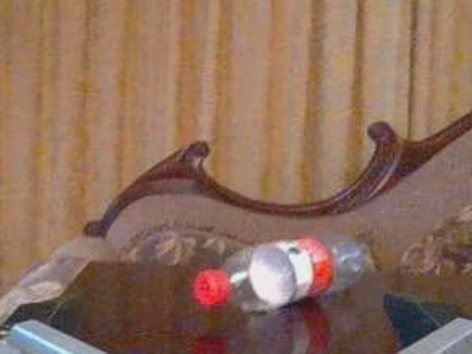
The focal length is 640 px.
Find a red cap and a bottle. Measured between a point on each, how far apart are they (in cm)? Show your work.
Red cap: at (212, 290), depth ≈ 58.2 cm
Bottle: at (267, 277), depth ≈ 63.3 cm
Difference in the image plane ≈ 5.5 cm
Depth difference = 63.3 - 58.2 = 5.1 cm
Distance = sqrt(difference in the image plane^2 + depth difference^2) = sqrt(5.5^2 + 5.1^2) = 7.5 cm
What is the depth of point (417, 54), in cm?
245.9
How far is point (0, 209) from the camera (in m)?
2.517
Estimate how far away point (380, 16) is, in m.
2.393
